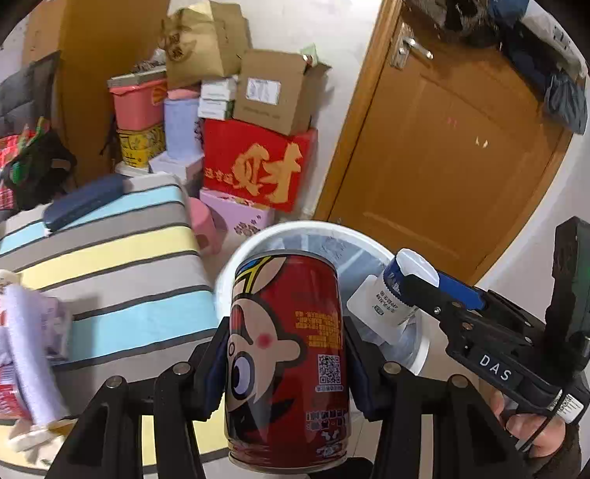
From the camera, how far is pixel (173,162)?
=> Approximately 0.804m.
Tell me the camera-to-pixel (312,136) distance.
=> Approximately 0.759m.
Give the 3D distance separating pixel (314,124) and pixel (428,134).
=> Approximately 0.412m.
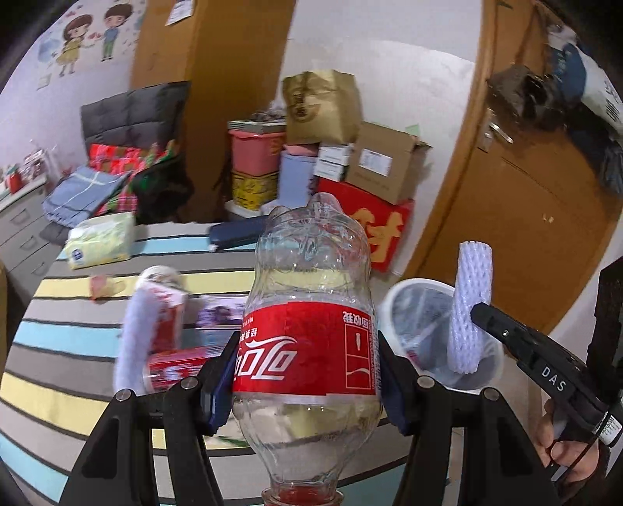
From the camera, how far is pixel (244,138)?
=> Approximately 0.867m.
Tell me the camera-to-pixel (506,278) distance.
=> Approximately 0.778m.
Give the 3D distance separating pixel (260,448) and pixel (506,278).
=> Approximately 1.131m.
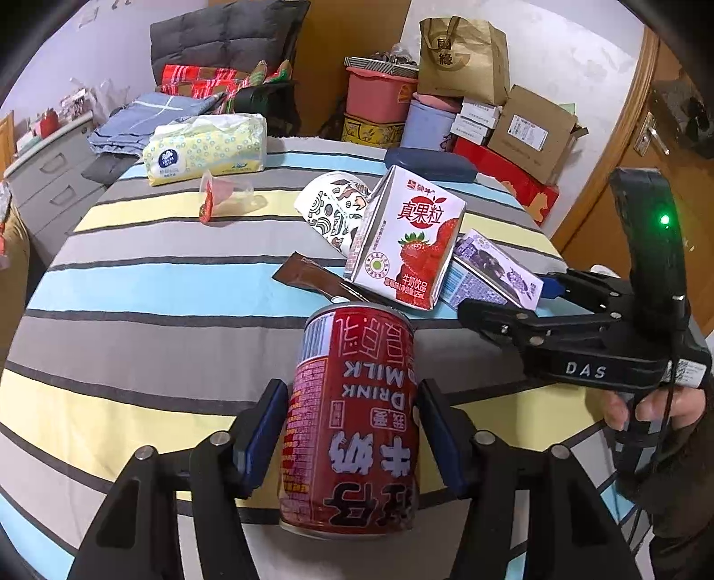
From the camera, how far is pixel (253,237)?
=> Approximately 0.185m.
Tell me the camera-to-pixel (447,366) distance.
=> Approximately 0.150m.
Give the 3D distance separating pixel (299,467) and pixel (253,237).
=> Approximately 0.161m.
